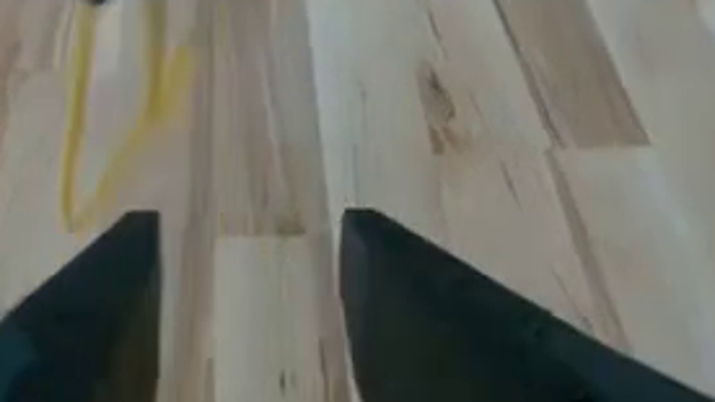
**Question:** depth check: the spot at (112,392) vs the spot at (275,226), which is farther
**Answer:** Probably the spot at (275,226).

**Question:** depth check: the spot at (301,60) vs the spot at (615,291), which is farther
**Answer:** Probably the spot at (301,60).

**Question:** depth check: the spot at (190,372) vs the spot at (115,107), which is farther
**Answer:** Probably the spot at (115,107).

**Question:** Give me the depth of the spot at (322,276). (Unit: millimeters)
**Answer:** That's 309 mm.

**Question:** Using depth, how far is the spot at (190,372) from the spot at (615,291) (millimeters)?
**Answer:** Just about 151 mm.

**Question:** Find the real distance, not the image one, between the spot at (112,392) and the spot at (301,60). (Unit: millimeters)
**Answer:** Somewhere around 314 mm.

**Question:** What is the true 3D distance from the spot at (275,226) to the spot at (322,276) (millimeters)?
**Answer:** Just about 26 mm.

